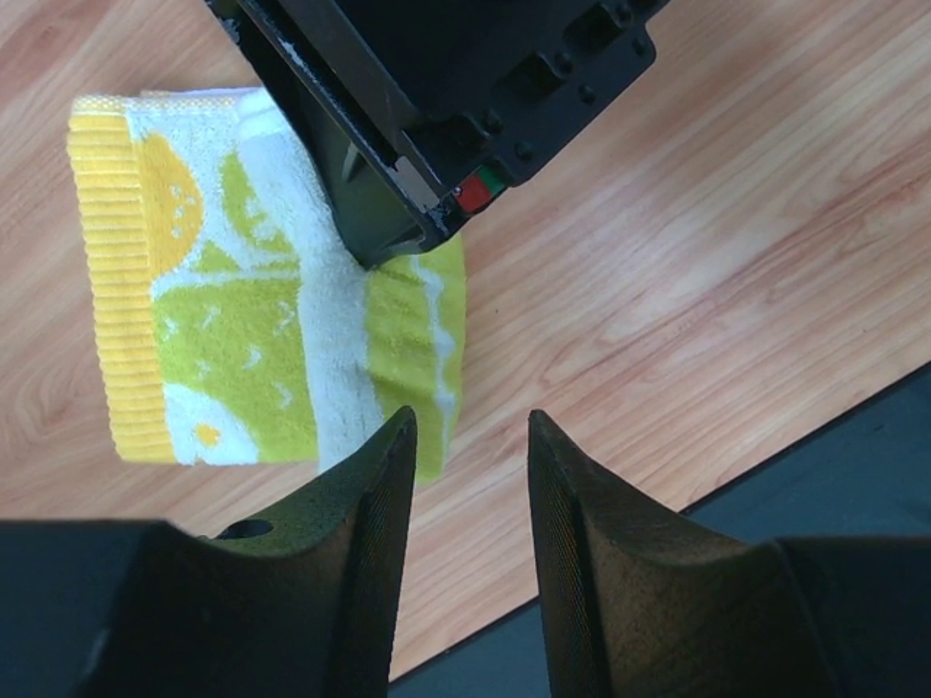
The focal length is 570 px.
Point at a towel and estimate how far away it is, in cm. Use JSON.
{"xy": [250, 345], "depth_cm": 18.5}
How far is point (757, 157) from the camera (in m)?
0.186
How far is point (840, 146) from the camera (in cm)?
18.4
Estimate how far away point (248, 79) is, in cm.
18.4
